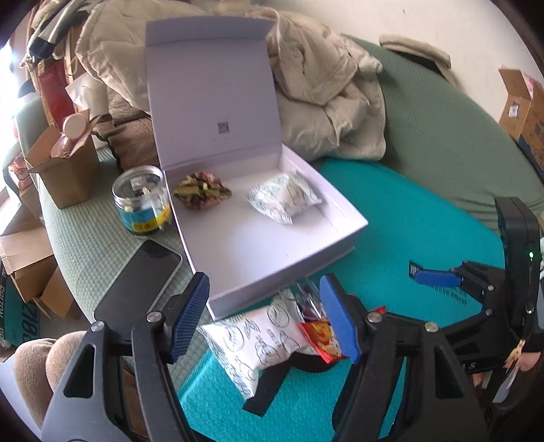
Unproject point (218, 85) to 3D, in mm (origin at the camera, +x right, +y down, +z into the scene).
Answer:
(-84, -231, 295)

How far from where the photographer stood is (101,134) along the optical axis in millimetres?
316

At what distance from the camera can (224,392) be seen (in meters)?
0.164

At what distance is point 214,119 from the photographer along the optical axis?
0.311 metres

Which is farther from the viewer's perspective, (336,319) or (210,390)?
(210,390)

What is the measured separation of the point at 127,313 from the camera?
0.194 m

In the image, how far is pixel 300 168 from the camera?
14.05 inches

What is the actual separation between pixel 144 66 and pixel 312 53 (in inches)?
14.35

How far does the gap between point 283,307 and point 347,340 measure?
14.6cm

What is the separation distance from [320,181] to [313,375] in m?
0.278

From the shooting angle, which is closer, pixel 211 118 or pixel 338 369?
pixel 338 369

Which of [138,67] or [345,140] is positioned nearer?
[138,67]

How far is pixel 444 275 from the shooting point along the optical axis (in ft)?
0.467

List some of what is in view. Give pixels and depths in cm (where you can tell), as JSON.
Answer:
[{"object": "green sofa", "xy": [442, 136]}, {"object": "beige jacket", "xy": [323, 95], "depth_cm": 40.1}, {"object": "white printed pouch", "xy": [283, 197], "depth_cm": 30.3}, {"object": "clear jar", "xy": [142, 200]}, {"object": "brown-green snack packet", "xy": [202, 191], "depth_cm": 29.3}, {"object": "phone", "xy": [139, 282], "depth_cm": 22.4}]

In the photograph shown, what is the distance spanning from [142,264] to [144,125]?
267 millimetres

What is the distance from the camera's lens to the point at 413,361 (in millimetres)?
52

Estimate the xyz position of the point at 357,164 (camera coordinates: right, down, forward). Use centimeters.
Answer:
(22.9, -14.8, 49.3)

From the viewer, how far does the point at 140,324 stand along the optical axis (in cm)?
6.8
